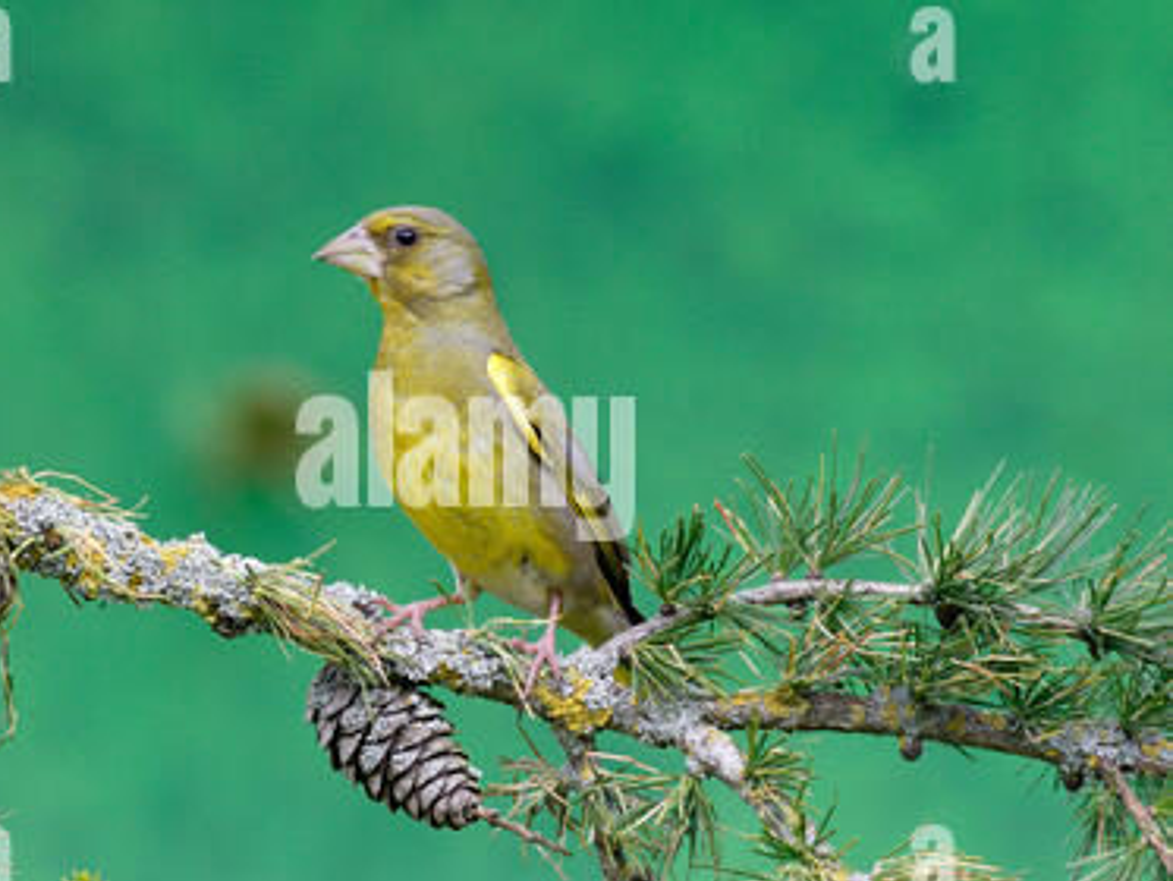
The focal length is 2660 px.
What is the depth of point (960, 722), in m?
0.58
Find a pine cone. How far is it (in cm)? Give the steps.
Location: (394, 747)
Opposite edges: (312, 684), (479, 816)
Size in pixels = sqrt((479 - 312)^2 + (816 - 684)^2) = 213 px
Real size ≈ 4.6 cm
Distance from the camera = focal length * real size / size in pixels = 2660 * 4.6 / 213 = 57.4 cm
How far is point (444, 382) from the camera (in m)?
0.68
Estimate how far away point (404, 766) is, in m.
0.57
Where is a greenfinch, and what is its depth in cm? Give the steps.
Location: (466, 448)
Opposite edges: (378, 215), (592, 643)
Size in pixels = sqrt((592 - 378)^2 + (643 - 215)^2) = 479 px
Real size ≈ 12.0 cm
Distance from the camera = focal length * real size / size in pixels = 2660 * 12.0 / 479 = 66.6 cm
